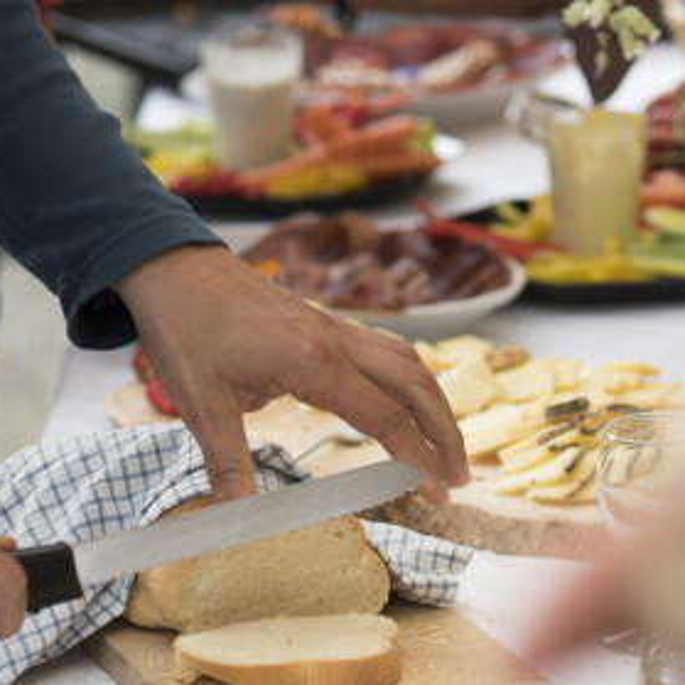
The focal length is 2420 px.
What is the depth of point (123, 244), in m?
1.559
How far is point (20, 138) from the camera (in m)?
1.599
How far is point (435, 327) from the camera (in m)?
2.134
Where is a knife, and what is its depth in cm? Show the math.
Position in the image: (207, 529)
Edge pixels: (30, 578), (418, 470)
Size in pixels = sqrt((418 - 30)**2 + (578 - 470)**2) = 403 px
Physical size ~ 24.8 cm
Depth = focal length * physical size / size in pixels = 2420 * 24.8 / 403 = 148.9 cm
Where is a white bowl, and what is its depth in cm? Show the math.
Position in the image: (413, 315)
Edge pixels: (217, 232), (509, 303)
Size in pixels = sqrt((509 - 217)**2 + (303 - 232)**2) = 301 px
Physical size ~ 26.4 cm
Depth = focal length * physical size / size in pixels = 2420 * 26.4 / 301 = 212.3 cm
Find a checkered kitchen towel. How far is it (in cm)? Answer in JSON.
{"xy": [138, 499], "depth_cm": 167.8}
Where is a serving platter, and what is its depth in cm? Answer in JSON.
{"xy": [639, 288], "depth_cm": 219.7}
